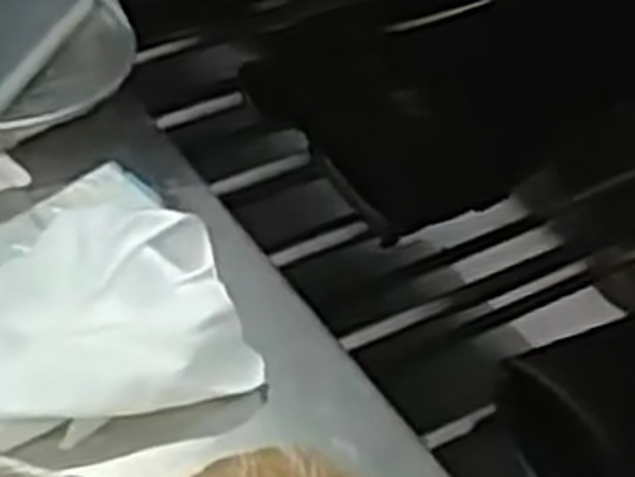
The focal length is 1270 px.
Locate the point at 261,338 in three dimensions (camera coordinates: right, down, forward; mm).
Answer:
(-25, 45, 577)

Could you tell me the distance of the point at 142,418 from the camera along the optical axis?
0.54 meters

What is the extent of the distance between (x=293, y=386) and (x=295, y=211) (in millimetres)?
164

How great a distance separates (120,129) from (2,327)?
0.586ft

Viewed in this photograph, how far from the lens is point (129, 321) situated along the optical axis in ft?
1.78

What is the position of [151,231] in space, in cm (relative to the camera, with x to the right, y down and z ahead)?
(-7.4, -0.3, 56.9)

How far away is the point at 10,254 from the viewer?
0.56m

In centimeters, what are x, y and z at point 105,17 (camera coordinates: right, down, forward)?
(-12.4, -12.9, 73.0)

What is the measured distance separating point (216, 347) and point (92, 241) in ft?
0.26

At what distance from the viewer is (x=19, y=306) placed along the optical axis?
54.2 centimetres

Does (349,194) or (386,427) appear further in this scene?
(349,194)

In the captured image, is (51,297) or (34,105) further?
(34,105)

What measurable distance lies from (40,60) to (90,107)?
4.3 cm

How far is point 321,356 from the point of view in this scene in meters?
0.58

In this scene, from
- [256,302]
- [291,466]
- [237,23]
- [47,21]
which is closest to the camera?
[291,466]

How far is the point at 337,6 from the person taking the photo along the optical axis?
75.7 cm

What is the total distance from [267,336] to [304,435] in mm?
53

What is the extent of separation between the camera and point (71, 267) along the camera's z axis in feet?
1.83

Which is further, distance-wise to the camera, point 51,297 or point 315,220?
point 315,220

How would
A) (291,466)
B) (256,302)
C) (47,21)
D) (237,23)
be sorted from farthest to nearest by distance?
(237,23) > (47,21) > (256,302) > (291,466)

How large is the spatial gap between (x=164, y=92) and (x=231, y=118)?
0.148 ft

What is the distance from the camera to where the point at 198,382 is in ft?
1.74

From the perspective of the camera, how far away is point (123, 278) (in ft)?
1.83
